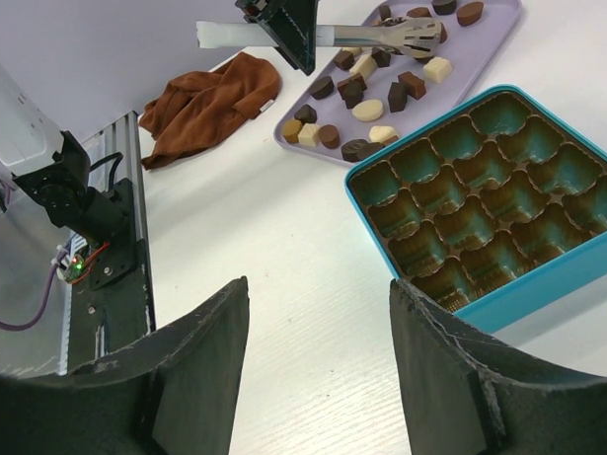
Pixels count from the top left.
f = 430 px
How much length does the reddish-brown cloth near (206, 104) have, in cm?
Approx. 22.2cm.
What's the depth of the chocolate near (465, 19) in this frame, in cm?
Approx. 54.2cm.
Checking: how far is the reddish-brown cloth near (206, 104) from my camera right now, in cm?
Approx. 65.2cm.
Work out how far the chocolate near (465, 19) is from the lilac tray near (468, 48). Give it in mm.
Approx. 50mm.
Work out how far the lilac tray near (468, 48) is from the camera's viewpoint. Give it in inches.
Approx. 20.6in.
